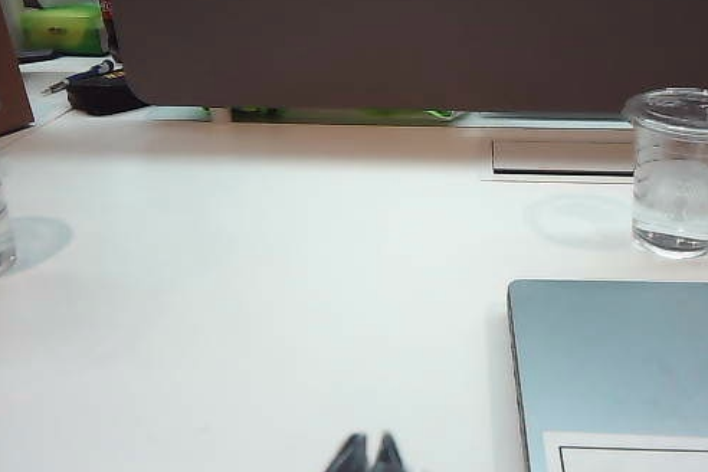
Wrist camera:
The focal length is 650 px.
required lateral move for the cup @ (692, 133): right
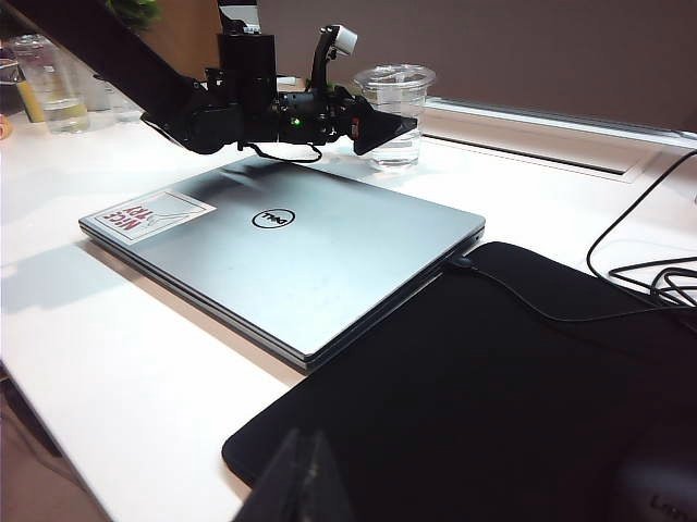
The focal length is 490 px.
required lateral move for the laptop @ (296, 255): left
